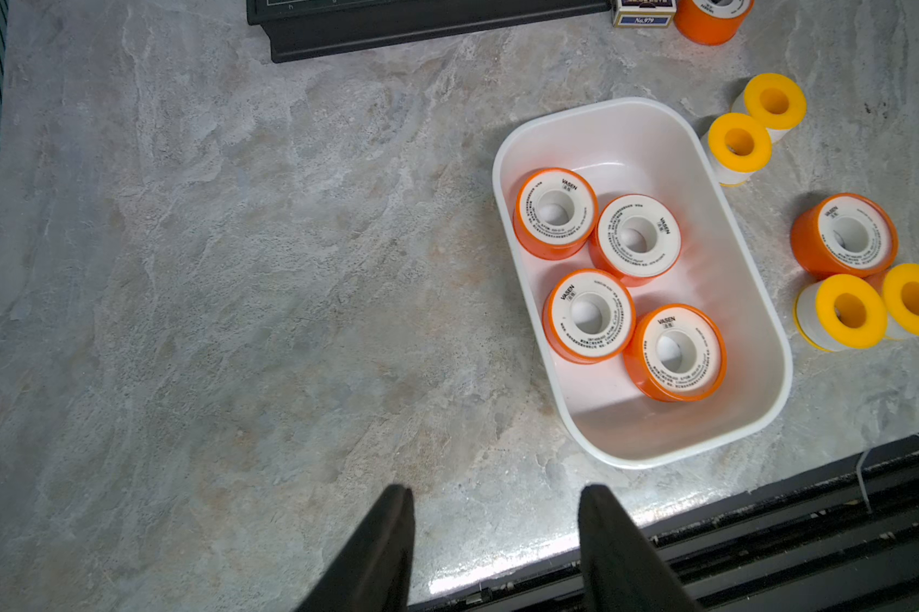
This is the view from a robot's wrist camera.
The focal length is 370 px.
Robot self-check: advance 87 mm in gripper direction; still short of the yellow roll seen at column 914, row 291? Yes.
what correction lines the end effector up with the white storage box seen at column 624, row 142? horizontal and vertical 112 mm to the right, 52 mm up.
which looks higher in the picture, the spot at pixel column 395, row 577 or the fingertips The fingertips.
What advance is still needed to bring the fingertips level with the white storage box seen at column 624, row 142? 280 mm.
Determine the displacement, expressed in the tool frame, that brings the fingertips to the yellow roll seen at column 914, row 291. 348 mm to the right, 49 mm down, 208 mm forward.
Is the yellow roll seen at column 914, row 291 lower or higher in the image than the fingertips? Higher.
